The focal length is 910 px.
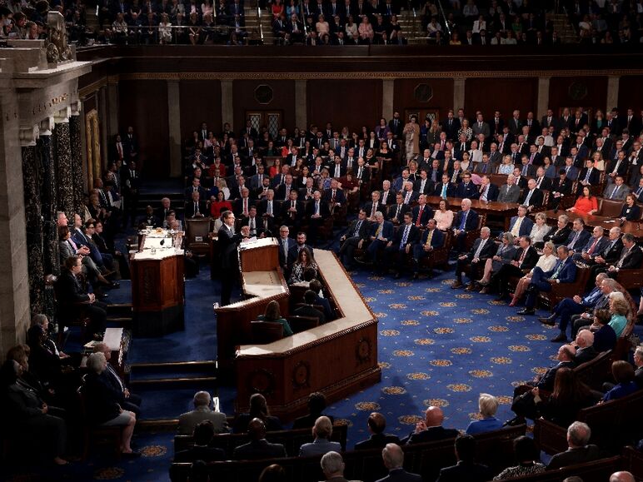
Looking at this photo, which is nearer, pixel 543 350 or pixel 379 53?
pixel 543 350

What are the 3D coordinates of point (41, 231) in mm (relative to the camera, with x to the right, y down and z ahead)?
(-3405, -111, 11055)

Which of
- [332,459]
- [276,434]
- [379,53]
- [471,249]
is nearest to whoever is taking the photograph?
[332,459]

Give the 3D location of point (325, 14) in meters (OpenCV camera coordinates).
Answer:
(0.10, -6.00, 23.99)

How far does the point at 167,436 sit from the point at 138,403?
0.64 meters

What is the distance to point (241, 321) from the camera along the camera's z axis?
1070cm

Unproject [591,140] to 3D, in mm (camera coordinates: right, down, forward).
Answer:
(6181, -2305, 20609)

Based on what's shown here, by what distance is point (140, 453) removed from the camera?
9021 millimetres

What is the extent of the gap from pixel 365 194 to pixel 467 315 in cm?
709

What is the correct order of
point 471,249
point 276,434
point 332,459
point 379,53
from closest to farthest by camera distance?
point 332,459, point 276,434, point 471,249, point 379,53

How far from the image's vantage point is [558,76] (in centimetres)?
2380

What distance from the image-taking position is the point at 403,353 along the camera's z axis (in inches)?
471

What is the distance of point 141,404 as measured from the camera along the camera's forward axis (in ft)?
33.4

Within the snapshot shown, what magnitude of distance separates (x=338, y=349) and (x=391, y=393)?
0.85 metres

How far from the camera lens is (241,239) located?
14264mm

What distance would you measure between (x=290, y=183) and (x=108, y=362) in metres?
9.09

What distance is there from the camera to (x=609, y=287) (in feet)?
37.2

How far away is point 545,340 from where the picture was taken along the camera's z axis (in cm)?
1244

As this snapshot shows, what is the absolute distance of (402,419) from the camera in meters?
9.93

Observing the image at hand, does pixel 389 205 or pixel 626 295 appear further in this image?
pixel 389 205

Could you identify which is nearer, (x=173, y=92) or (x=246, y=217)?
(x=246, y=217)

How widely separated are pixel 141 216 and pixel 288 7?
7.32 meters

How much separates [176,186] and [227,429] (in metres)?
14.4
